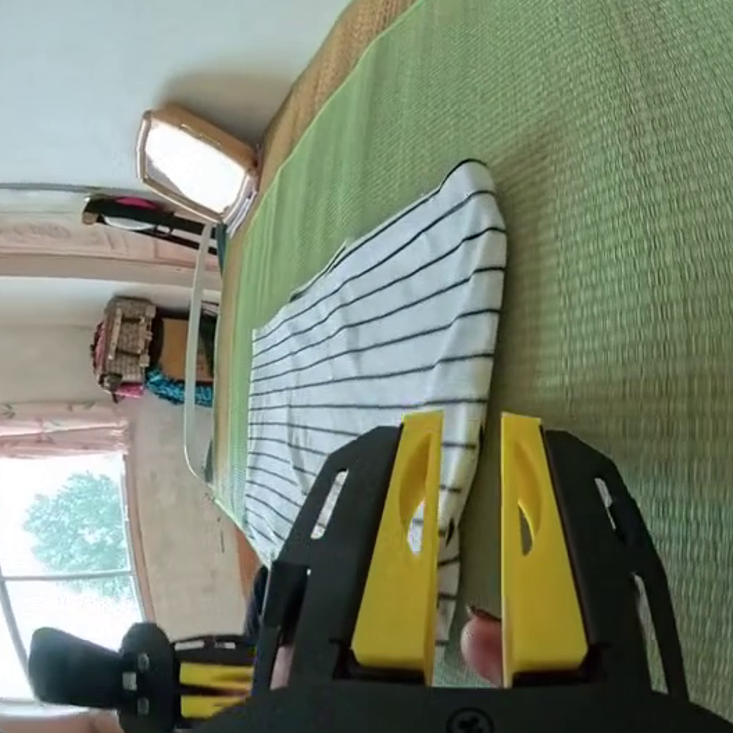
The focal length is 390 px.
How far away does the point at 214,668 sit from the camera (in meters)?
0.231

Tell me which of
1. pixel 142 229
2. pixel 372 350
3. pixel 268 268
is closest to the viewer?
pixel 372 350

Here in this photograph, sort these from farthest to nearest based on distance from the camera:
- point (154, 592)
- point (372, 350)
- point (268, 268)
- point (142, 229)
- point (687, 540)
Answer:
1. point (154, 592)
2. point (142, 229)
3. point (268, 268)
4. point (372, 350)
5. point (687, 540)

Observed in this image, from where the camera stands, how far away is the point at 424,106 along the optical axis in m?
0.324

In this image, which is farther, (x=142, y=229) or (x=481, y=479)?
(x=142, y=229)

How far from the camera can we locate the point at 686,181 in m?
0.120

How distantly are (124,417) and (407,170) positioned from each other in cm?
320.1

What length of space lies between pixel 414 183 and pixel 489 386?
0.207 meters

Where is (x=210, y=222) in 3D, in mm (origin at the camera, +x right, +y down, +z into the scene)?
(-589, -530, 1379)

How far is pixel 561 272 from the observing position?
6.97 inches

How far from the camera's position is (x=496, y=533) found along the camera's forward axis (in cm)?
19.0

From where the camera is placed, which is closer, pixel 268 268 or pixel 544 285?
pixel 544 285

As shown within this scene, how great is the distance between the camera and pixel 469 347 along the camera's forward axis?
0.676ft

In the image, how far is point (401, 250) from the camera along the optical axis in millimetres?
295

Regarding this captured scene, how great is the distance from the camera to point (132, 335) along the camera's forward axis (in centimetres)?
229.4

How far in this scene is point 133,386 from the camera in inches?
94.98

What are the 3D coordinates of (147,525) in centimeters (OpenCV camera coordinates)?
(-189.1, 120.4, 287.5)

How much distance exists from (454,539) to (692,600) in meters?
0.135

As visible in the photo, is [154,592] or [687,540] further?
[154,592]

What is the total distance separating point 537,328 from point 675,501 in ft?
0.355

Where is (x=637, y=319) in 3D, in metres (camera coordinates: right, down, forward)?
(0.111, -0.024, 0.136)

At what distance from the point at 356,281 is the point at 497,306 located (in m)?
0.189

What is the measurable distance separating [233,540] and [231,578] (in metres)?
0.372
